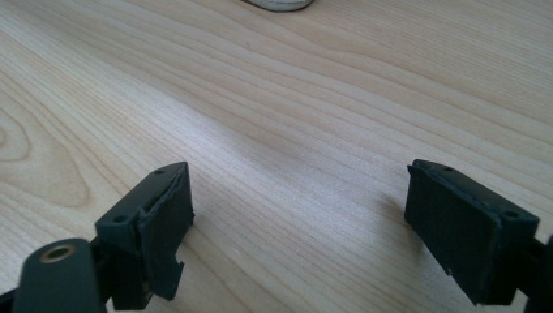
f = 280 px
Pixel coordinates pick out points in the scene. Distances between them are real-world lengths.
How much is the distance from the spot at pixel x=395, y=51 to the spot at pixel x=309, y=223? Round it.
10 cm
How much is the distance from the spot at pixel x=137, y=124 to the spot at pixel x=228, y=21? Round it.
8 cm
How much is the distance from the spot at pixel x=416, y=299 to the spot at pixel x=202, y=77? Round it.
12 cm
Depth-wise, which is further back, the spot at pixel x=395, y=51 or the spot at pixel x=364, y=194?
The spot at pixel x=395, y=51
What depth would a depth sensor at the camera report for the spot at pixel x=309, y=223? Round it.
10 cm
